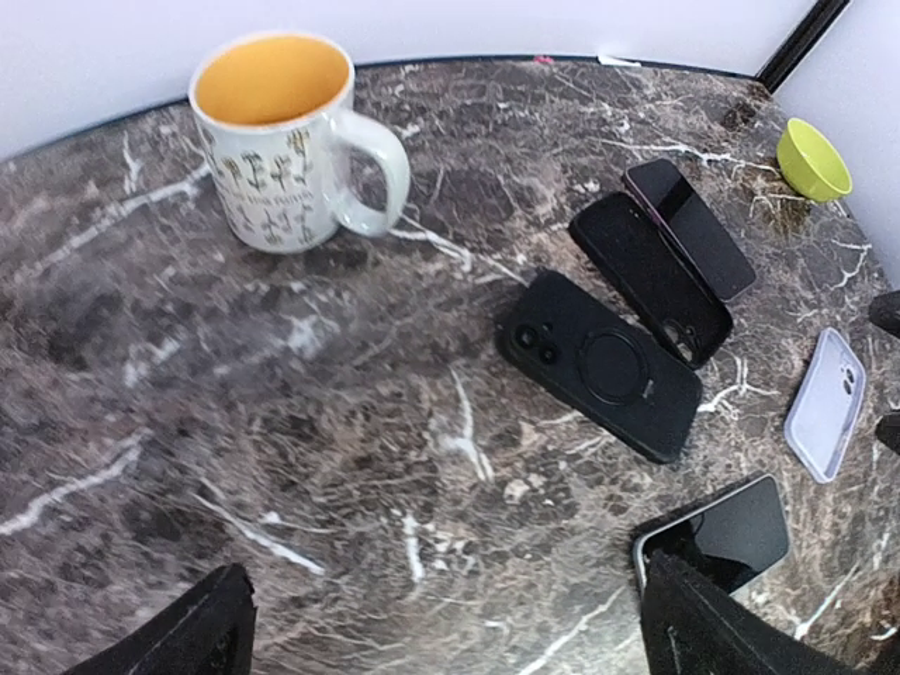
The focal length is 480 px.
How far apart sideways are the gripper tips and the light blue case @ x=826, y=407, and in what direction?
Right by 13.9 inches
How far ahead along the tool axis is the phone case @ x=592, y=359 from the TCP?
8.4 inches
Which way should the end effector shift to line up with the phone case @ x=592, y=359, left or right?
Right
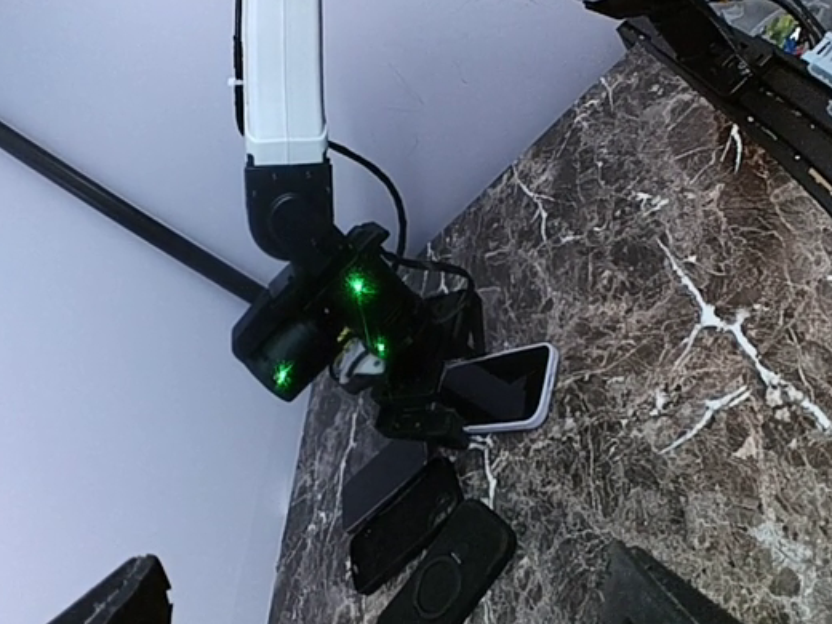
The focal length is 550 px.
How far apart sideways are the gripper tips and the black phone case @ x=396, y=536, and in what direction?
Right by 0.6 inches
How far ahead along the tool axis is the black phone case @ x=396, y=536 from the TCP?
11.4 inches
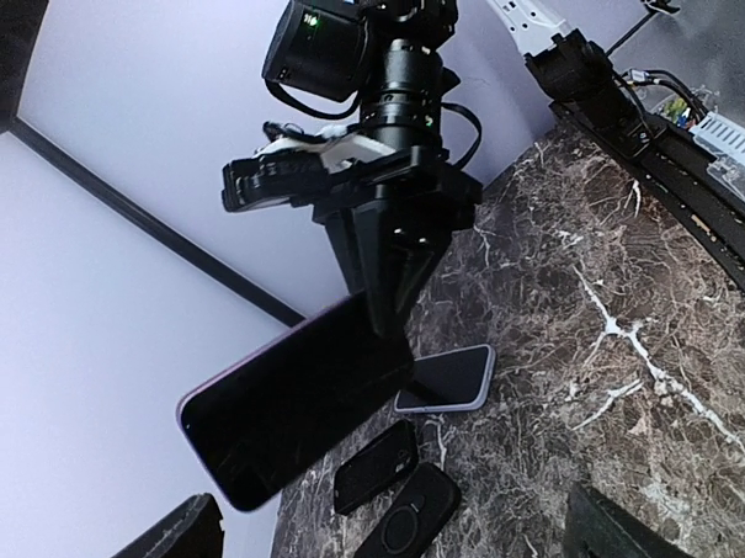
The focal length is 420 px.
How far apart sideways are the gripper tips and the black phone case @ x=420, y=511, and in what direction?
Right by 1.3 inches
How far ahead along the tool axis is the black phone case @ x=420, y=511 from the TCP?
8.0 inches
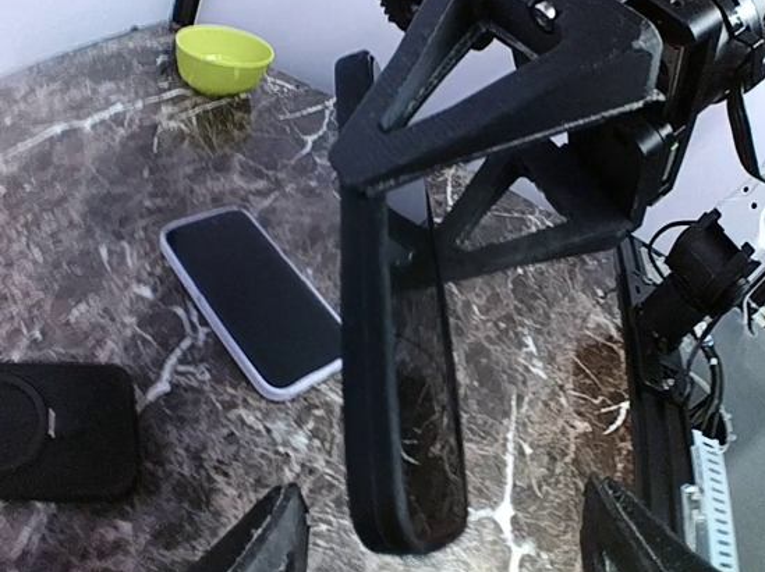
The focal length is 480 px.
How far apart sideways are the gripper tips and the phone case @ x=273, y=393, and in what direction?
Left by 3.7 inches
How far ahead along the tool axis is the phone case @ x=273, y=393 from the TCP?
5.4 inches
